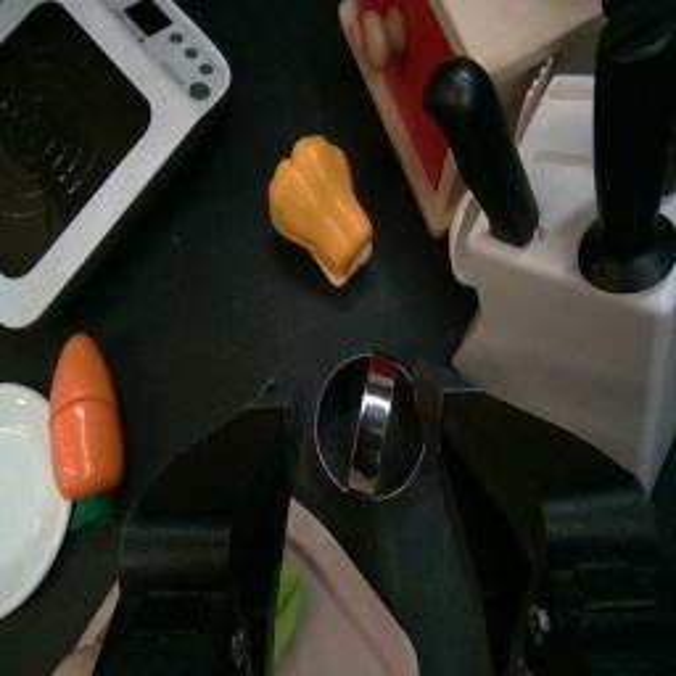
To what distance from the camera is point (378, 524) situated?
21.7 centimetres

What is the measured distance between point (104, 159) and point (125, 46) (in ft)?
0.20

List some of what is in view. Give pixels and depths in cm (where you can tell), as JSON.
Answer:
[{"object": "white knife block", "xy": [566, 268]}, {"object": "starfruit", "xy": [323, 209], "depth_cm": 22.7}, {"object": "carrot", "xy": [85, 410], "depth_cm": 21.1}, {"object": "toy microwave", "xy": [80, 120], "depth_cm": 23.6}]

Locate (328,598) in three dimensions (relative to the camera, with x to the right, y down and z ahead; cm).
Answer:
(-0.6, 10.0, 20.9)

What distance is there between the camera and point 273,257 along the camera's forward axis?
0.25 m

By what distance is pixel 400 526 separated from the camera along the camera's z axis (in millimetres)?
216

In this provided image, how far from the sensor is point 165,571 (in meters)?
0.07

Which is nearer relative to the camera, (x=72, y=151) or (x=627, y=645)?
(x=627, y=645)

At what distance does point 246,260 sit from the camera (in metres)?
0.25

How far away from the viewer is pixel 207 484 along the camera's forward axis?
80 millimetres

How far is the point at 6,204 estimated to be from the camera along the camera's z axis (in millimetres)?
226

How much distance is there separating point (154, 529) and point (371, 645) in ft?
0.54

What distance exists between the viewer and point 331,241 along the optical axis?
22.6 centimetres

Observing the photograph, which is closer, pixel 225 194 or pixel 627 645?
pixel 627 645

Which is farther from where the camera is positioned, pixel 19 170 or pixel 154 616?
pixel 19 170

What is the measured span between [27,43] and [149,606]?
0.958ft

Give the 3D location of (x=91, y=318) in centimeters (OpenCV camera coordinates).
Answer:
(-14.9, -0.8, 24.5)

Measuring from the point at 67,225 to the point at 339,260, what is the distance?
0.482ft
